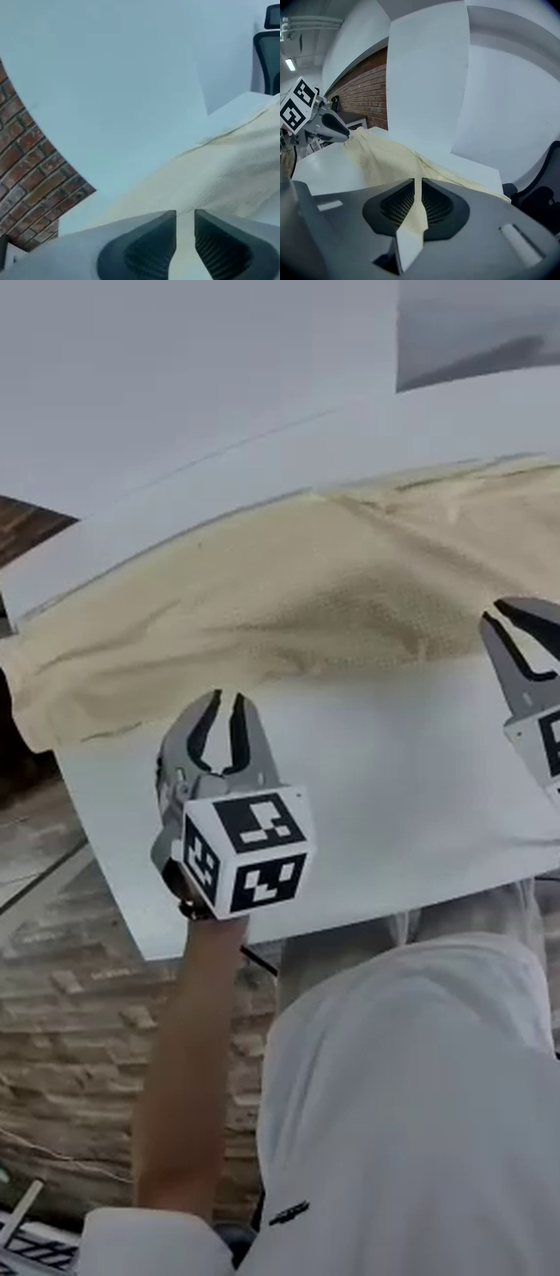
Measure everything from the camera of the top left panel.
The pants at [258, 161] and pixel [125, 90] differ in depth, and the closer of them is the pants at [258, 161].
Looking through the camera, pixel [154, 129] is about 38.1 centimeters away.
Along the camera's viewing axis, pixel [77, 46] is 25.6 centimeters out.
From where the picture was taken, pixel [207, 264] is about 7.2 centimeters away.
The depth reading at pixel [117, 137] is 35.8 centimeters.
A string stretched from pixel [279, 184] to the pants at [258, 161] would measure 6.4 centimeters.
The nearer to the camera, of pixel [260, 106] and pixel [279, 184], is pixel [279, 184].
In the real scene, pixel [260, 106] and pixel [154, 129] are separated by 35.1 centimeters, point to point.
